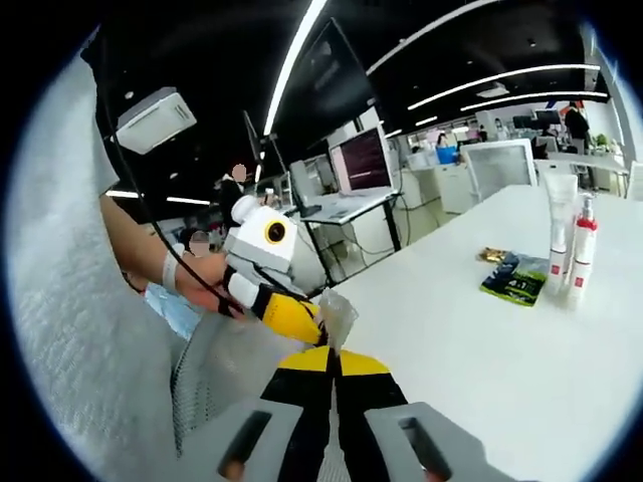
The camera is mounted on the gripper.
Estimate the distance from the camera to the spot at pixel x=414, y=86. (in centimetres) approximately 317.9 centimetres
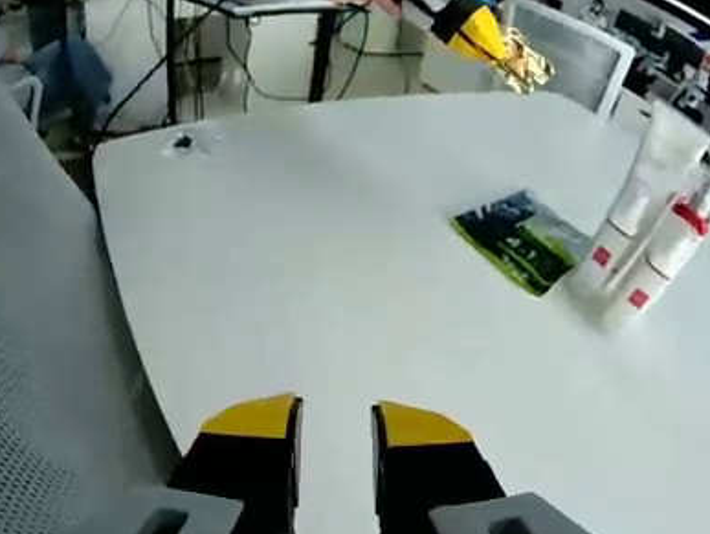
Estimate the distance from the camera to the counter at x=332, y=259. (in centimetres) approximately 29.9 centimetres
